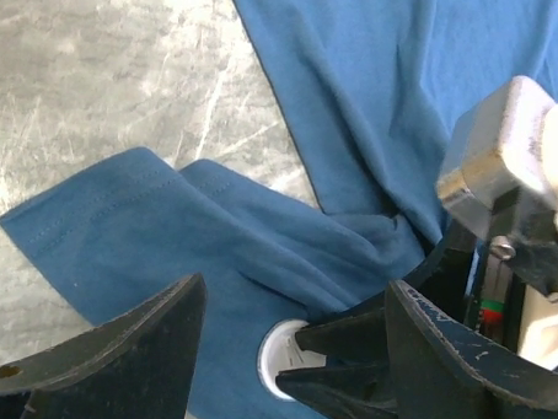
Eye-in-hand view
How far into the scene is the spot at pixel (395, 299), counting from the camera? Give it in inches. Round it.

5 in.

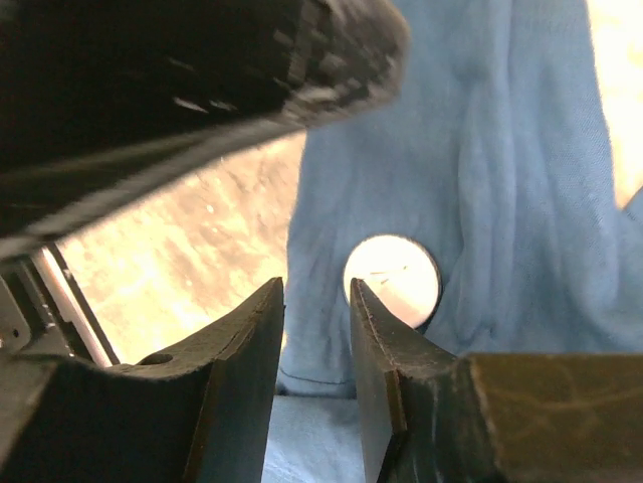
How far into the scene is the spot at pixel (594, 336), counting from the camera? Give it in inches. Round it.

5 in.

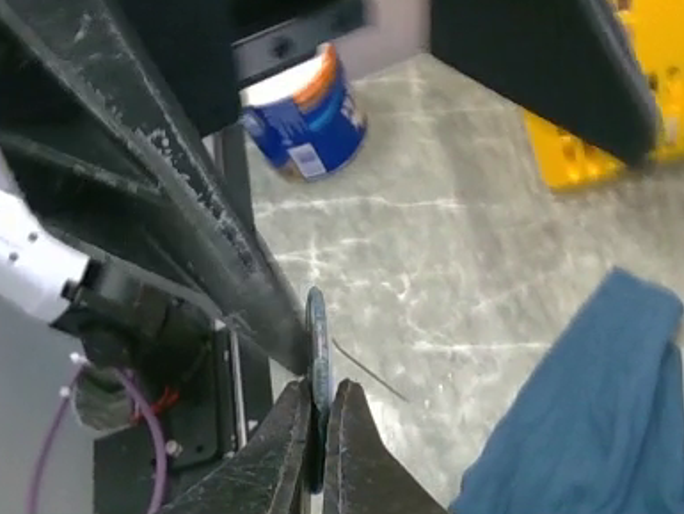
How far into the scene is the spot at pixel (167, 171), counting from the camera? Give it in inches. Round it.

5 in.

